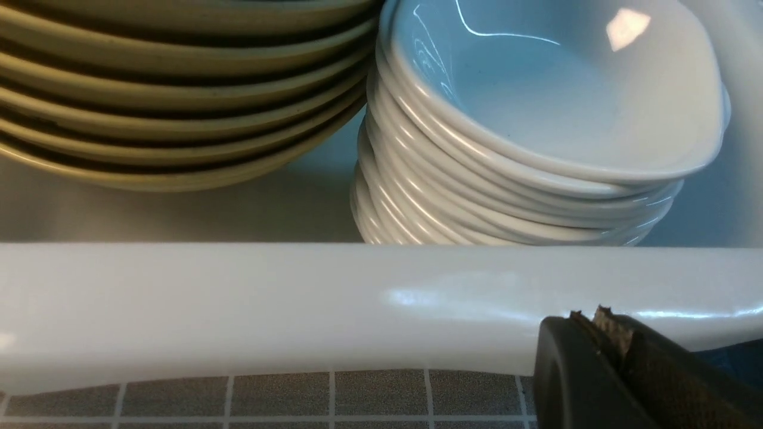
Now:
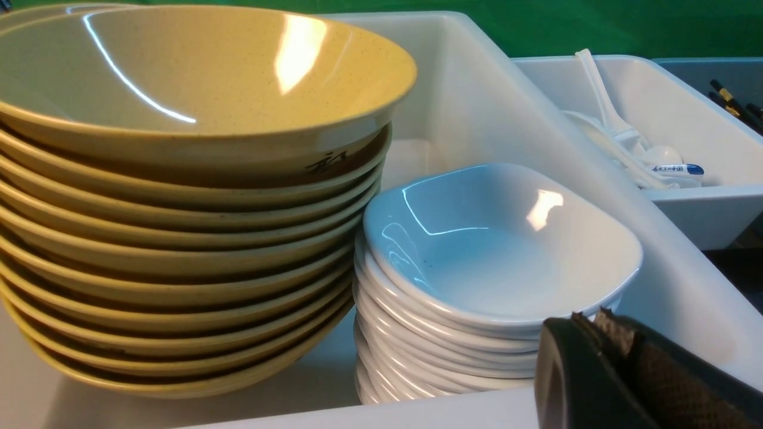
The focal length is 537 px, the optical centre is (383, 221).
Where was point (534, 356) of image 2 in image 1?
[599, 203]
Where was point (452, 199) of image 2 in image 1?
out of view
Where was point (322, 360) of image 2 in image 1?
[311, 169]
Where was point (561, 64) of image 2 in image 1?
out of view
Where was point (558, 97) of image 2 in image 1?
out of view
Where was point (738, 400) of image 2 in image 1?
on the gripper
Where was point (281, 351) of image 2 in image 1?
[267, 152]
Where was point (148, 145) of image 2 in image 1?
out of view
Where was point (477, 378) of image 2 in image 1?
[515, 219]
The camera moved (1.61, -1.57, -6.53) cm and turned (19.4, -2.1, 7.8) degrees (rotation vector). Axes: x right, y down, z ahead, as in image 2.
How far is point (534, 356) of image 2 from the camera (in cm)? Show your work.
Same point in image 1: (599, 203)
Lens distortion: small
Without the rotation = (599, 203) rotated by (-19.4, 2.1, -7.8) degrees = (639, 358)
Parallax in x = 639 - 534 = 105 px
Pixels from centre = 639 - 383 = 256 px
Depth = (focal length * move right - pixels from centre * move ahead) / parallax = (537 * 1.61 - 256 * (-6.53)) / 105 = (864.57 - (-1671.68)) / 105 = 2536.25 / 105 = 24.2 cm
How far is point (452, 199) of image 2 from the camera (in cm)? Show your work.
Same point in image 1: out of view, so can't triangulate
Estimated depth ~ 34.1 cm
